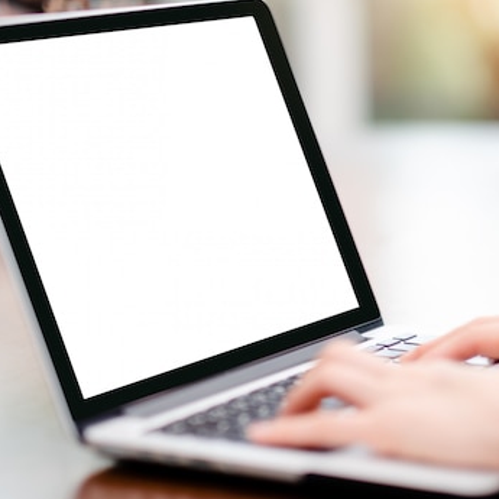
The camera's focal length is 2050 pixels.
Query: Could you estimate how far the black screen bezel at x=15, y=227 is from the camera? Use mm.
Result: 1026
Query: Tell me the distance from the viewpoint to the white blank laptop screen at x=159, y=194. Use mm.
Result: 1104
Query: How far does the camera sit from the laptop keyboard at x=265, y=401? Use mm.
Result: 1013
